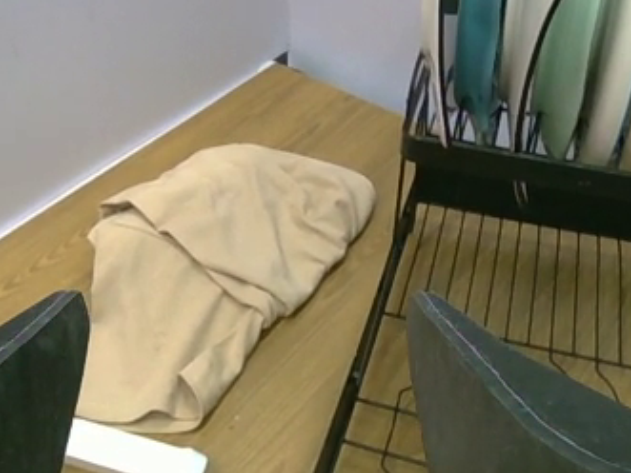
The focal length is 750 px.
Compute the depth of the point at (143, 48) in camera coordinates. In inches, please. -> 31.1
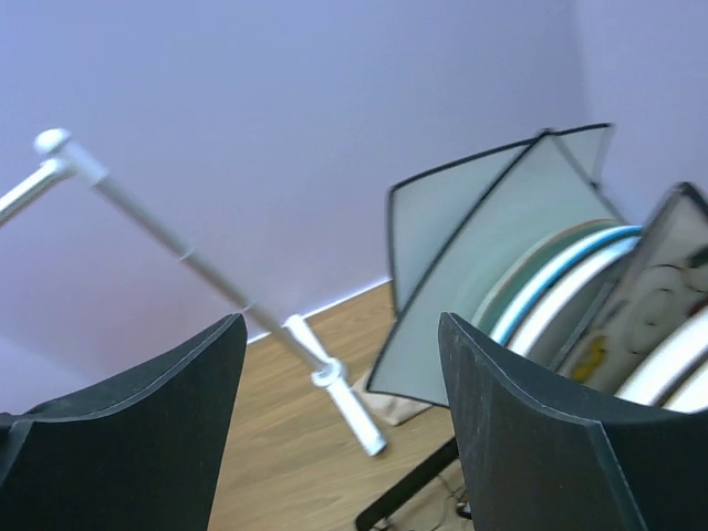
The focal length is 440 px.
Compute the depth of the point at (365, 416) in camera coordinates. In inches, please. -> 27.8
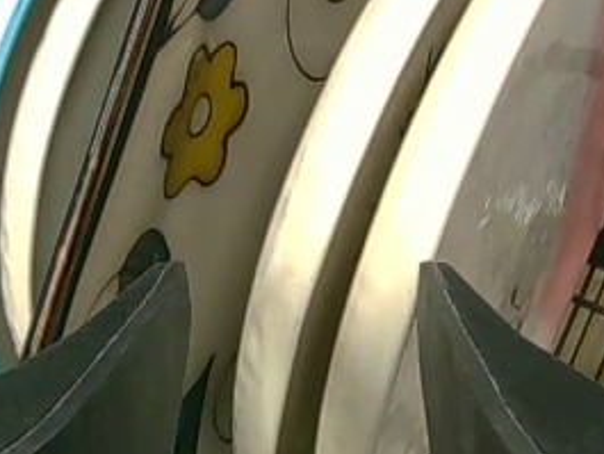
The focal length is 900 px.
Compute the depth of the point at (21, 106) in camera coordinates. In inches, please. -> 7.6
